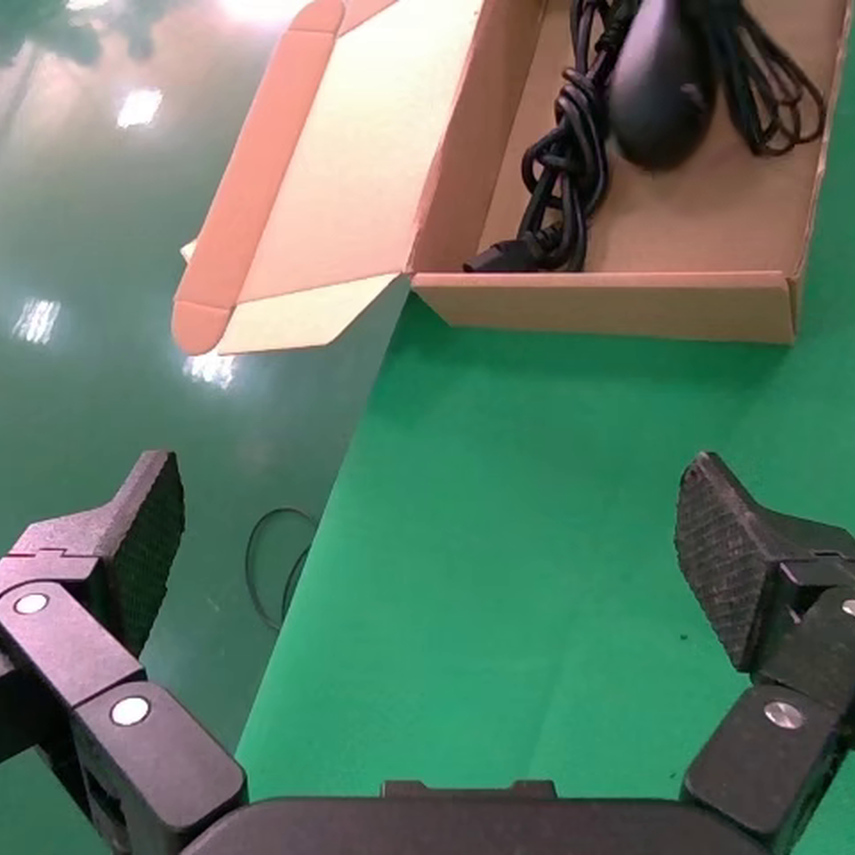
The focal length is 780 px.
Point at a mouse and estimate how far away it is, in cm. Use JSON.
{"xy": [661, 89], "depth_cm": 38.1}
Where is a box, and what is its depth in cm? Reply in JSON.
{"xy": [373, 191], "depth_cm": 49.4}
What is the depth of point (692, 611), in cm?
33.0
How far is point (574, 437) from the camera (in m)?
0.379
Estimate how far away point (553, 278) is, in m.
0.363
